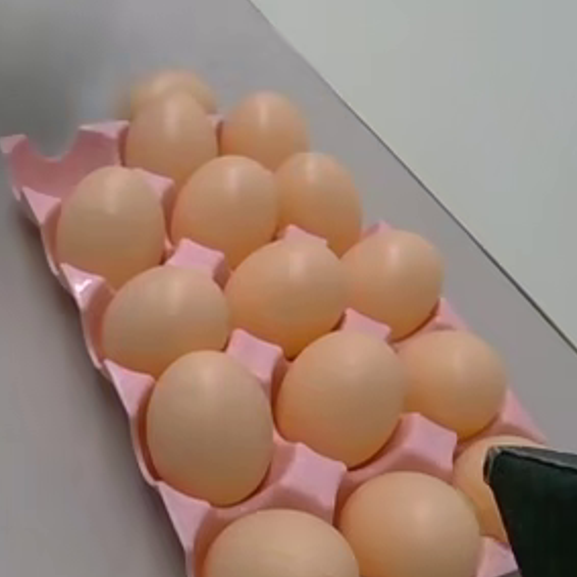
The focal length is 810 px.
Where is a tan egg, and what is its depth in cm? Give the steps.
Pixel: (288, 290)
Endpoints: (250, 256), (325, 331)
Span in the image = sqrt((325 - 250)^2 + (331 - 256)^2) = 106 px
Physical span: about 3.8 cm
Depth = focal length * physical span / span in the image = 810 * 3.8 / 106 = 29.0 cm
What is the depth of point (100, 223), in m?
0.285
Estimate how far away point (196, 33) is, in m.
0.475
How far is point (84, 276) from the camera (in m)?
0.281
